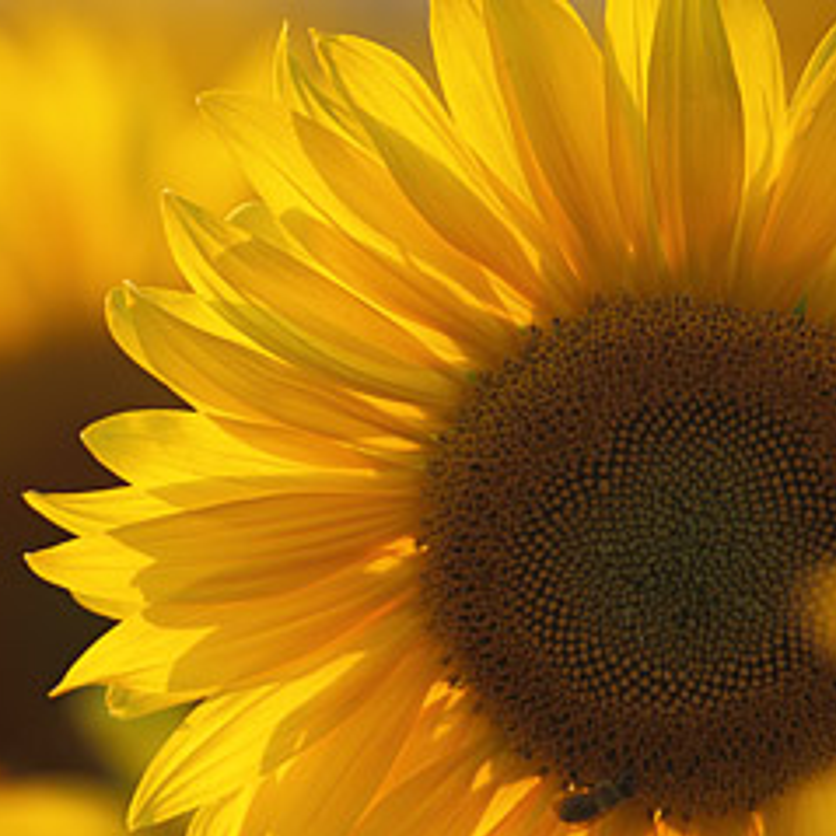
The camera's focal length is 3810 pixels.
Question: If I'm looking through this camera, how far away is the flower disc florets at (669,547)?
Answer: 66.2 cm

